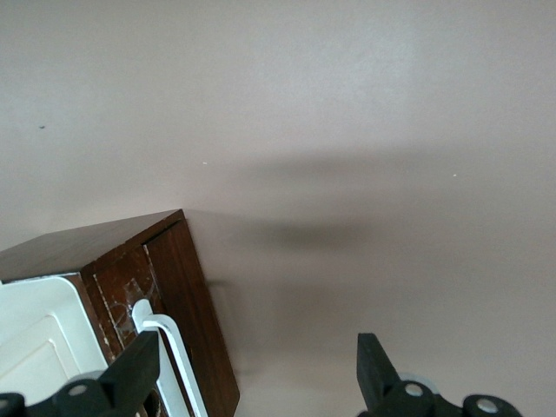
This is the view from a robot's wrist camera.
- Distance from camera to the spot at column 43, row 187 minus distance to the spot at column 92, row 277: what is it, in cm? Round it.
- about 22 centimetres
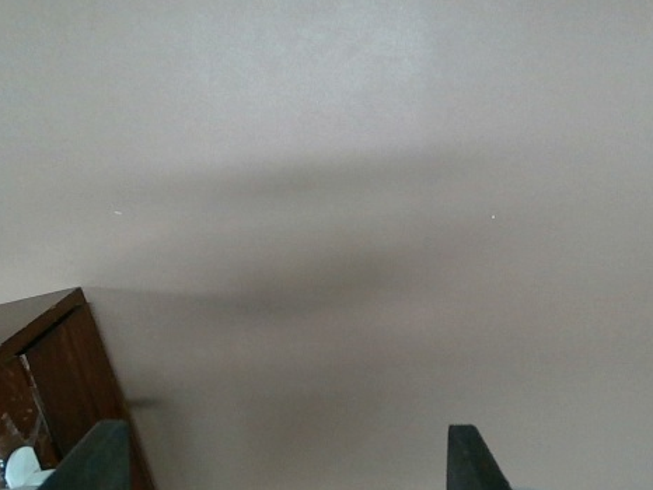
- Distance from camera to the spot at column 150, row 471 minus distance to the spot at column 618, row 73: what is it, in cm? Round it.
- about 11 centimetres
